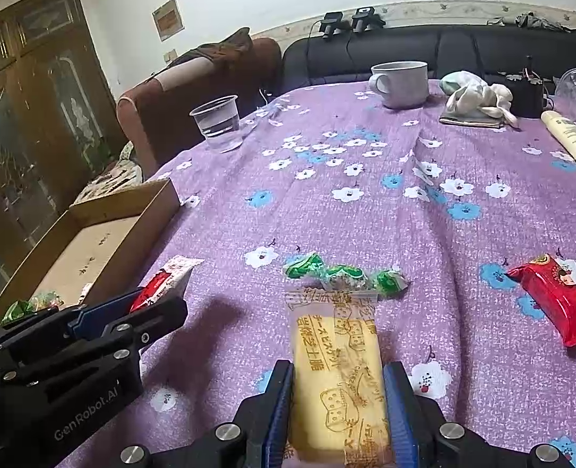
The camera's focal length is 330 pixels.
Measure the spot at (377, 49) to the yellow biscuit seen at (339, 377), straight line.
1522 millimeters
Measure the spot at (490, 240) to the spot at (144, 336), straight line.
214 millimeters
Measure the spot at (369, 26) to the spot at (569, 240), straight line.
1596 millimeters
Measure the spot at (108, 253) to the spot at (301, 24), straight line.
1809 millimeters
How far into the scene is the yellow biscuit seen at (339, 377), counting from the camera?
110 millimeters
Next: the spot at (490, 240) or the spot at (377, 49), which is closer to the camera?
The spot at (490, 240)
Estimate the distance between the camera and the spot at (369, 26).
1354 millimeters
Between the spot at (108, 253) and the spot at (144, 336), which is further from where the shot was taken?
The spot at (108, 253)
